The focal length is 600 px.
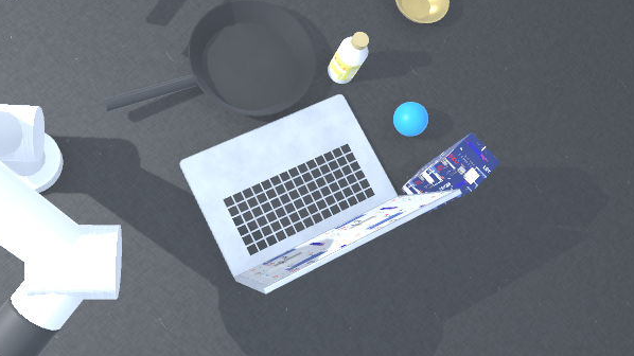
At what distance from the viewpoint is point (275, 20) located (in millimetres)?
1177

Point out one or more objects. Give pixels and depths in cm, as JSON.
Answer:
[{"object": "ball", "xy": [410, 119], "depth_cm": 114.2}, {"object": "bottle", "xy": [349, 57], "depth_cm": 110.6}, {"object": "laptop", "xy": [298, 194], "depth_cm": 110.2}, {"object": "box", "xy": [454, 170], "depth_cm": 98.7}]

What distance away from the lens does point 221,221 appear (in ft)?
3.462

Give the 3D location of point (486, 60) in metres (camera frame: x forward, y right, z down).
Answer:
(1.294, 0.358, -0.249)

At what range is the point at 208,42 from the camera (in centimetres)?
115.0

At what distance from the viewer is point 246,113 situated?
3.562ft

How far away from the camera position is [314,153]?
3.714ft

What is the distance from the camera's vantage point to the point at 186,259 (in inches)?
40.77

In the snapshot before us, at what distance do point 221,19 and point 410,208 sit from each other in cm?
52.0

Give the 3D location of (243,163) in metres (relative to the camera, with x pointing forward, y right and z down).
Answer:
(1.094, -0.135, -0.026)

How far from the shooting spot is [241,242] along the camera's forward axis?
105.4cm

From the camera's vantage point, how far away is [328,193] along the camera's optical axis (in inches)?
43.94

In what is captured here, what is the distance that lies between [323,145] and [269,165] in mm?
113
